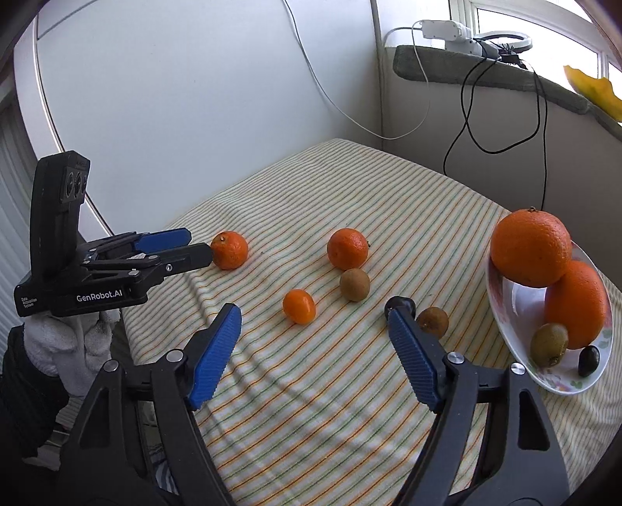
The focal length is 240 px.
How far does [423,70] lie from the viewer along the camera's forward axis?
351 millimetres

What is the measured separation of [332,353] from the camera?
6.28 inches

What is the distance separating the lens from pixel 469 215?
0.786 ft

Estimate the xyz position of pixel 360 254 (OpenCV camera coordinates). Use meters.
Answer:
(0.041, 0.008, 0.201)

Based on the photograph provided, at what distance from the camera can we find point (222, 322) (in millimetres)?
92

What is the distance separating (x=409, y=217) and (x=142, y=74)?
0.39m

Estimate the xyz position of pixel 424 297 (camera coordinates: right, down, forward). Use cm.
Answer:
(9.4, 4.3, 18.3)

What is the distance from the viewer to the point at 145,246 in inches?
7.40

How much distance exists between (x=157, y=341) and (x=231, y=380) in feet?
0.29

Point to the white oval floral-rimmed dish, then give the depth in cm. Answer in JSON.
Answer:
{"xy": [505, 331], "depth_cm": 11.4}

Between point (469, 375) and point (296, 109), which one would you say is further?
point (296, 109)

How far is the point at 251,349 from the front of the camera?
16.6cm

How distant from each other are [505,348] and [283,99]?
445mm

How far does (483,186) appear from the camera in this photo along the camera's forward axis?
15.73 inches

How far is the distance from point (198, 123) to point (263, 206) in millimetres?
162

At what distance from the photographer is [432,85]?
1.178 feet

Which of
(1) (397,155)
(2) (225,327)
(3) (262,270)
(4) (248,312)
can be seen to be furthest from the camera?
(1) (397,155)

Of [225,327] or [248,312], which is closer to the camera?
[225,327]
